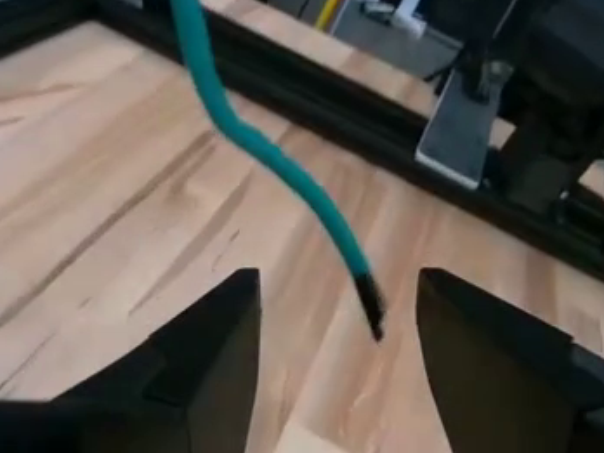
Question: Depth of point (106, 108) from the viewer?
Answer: 36.5 centimetres.

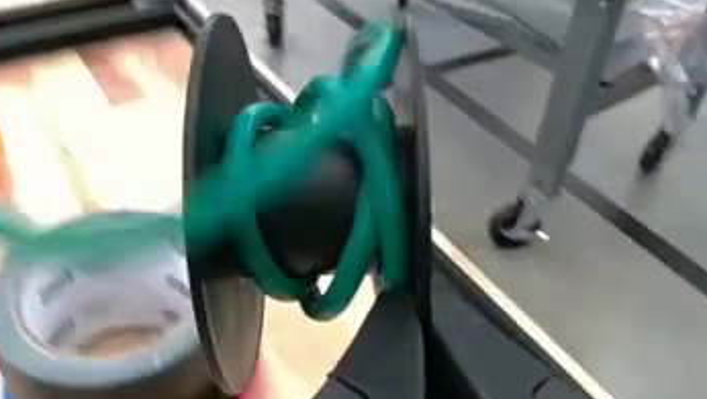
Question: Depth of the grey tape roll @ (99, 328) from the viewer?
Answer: 34.2 centimetres.

